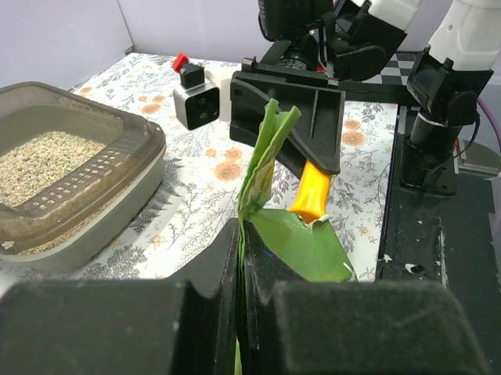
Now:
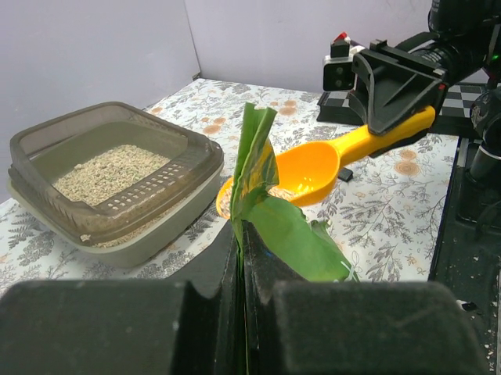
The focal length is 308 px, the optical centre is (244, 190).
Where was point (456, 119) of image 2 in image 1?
[395, 87]
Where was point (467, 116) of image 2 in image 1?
[405, 83]
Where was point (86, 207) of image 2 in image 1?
[6, 209]
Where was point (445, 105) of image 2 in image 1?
[384, 74]
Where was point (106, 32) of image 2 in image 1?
out of view
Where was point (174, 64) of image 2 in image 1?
[102, 37]
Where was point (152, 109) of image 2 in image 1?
[80, 89]
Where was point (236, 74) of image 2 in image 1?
[174, 47]
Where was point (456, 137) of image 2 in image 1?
[396, 105]
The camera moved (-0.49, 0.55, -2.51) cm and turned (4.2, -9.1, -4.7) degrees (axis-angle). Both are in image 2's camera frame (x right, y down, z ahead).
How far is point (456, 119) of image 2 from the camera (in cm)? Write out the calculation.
Same point in image 1: (395, 87)
Lens distortion: small
Without the rotation = (395, 87) rotated by (-4.2, 9.1, 4.7) degrees = (465, 118)
Disparity in x = 465 - 456 = 9 px, too small to triangulate
Depth by eye ≈ 54.6 cm
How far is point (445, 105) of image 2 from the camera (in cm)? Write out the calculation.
Same point in image 1: (384, 74)
Lens distortion: small
Without the rotation = (384, 74) rotated by (-4.2, 9.1, 4.7) degrees = (453, 104)
Disparity in x = 453 - 445 = 8 px, too small to triangulate
Depth by eye ≈ 57.5 cm
